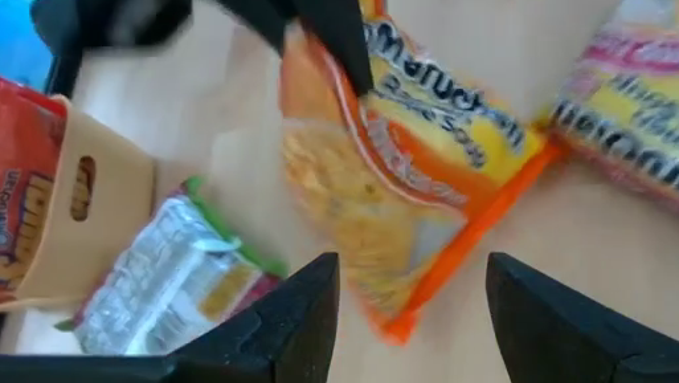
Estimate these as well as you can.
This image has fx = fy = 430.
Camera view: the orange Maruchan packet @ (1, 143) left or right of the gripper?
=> left
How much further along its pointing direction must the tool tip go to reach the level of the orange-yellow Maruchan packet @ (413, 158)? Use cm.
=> 5.0
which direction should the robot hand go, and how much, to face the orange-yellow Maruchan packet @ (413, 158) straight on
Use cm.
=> 0.4 to the right, then 1.5 up
